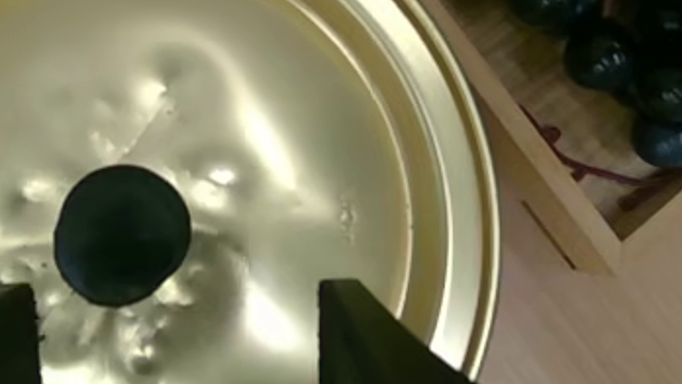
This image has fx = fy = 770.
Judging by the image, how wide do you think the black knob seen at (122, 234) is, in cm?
3.0 centimetres
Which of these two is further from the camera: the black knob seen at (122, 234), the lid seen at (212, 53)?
the lid
